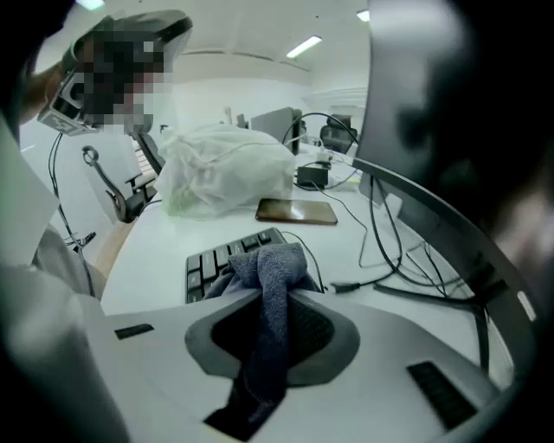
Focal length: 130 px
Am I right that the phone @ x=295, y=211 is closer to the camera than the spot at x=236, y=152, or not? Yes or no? No.
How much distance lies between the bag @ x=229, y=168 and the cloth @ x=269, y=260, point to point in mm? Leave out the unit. 182
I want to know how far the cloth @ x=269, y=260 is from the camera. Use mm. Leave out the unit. 101
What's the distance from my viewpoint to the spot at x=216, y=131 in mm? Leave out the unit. 227
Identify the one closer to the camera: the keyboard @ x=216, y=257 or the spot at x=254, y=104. keyboard @ x=216, y=257
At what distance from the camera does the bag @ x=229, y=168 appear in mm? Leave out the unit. 209
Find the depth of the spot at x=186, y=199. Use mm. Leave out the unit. 238
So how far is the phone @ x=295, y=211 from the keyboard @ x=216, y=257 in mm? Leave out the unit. 162
